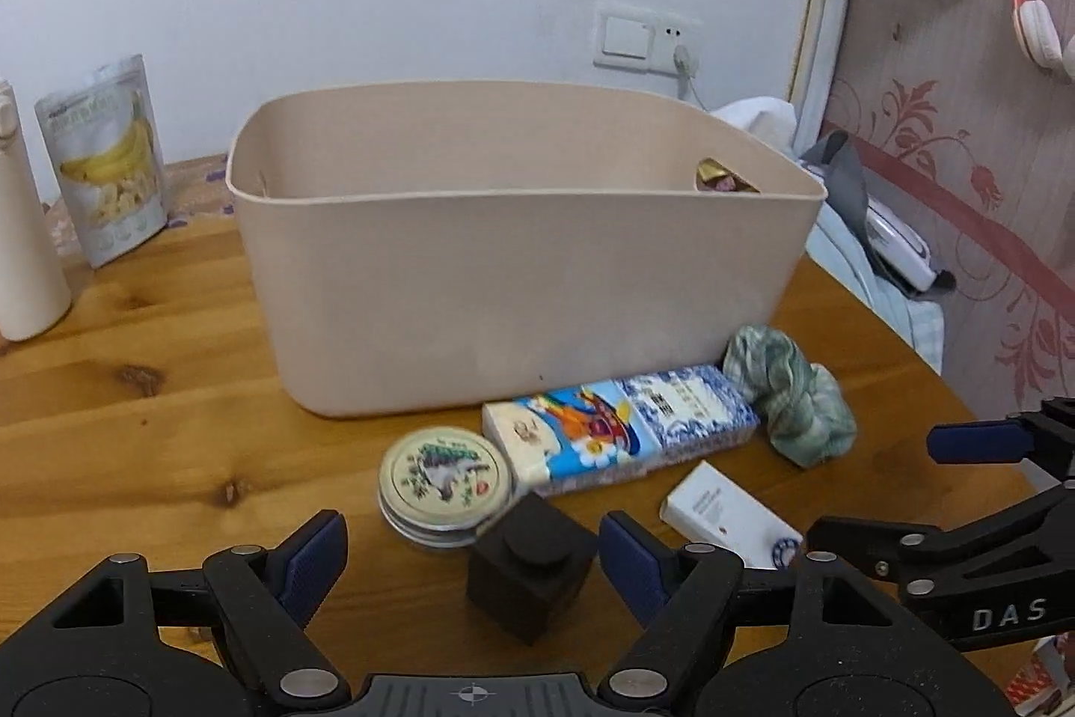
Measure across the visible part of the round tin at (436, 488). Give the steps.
Real size ~ 5.3 cm
Endpoints: (395, 529), (487, 439)
Size in the image = sqrt((487 - 395)**2 + (529 - 439)**2) = 129 px
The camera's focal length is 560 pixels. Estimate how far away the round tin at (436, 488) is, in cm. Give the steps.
Distance from the camera = focal length * real size / size in the image = 560 * 5.3 / 129 = 23.0 cm
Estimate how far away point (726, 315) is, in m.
0.263
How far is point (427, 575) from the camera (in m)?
0.208
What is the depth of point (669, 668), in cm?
6.3
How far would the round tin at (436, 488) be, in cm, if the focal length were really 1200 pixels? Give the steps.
Distance from the camera = focal length * real size / size in the image = 1200 * 5.3 / 129 = 49.3 cm
